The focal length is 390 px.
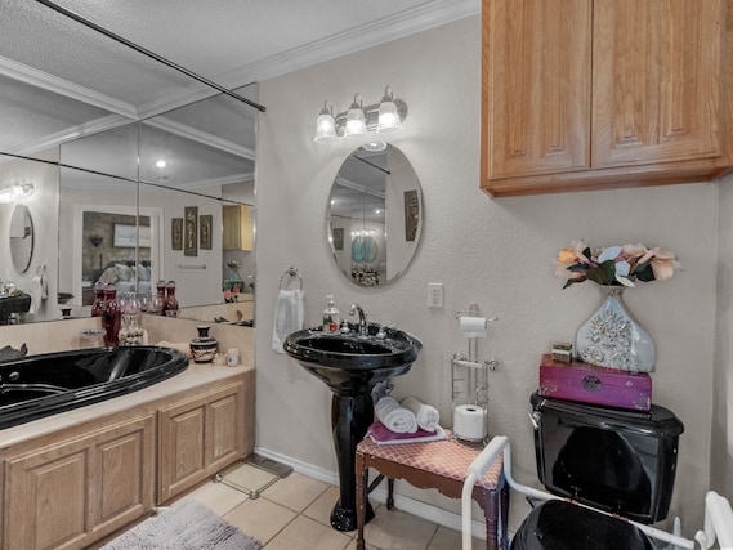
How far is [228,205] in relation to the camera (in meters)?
2.77

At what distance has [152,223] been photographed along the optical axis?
3.00 metres

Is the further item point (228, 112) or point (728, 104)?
point (228, 112)

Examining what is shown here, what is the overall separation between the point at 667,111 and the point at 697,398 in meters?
1.06

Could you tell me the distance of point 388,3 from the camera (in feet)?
6.35

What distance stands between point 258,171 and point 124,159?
127 cm

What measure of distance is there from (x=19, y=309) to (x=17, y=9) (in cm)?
174

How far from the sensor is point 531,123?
1.48 m

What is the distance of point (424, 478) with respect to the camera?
1580mm

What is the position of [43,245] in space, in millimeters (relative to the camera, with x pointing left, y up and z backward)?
(2249, 206, -2582)

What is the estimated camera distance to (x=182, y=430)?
2086 mm

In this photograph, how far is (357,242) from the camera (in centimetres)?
226

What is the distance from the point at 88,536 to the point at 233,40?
104 inches

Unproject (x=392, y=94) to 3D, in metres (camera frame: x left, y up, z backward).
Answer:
(-0.14, 0.98, -2.11)

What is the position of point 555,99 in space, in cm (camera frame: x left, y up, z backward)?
(-69, 64, -145)

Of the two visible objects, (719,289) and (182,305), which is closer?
(719,289)

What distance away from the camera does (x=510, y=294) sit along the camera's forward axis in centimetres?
182

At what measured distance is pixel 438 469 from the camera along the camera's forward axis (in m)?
1.56

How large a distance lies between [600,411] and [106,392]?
2.17 m

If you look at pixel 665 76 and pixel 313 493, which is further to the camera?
pixel 313 493

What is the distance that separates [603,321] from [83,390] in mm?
2341

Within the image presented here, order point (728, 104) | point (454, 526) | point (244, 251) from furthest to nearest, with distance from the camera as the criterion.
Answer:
point (244, 251) > point (454, 526) > point (728, 104)

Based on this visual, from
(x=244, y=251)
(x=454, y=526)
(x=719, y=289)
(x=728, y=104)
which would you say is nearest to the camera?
(x=728, y=104)
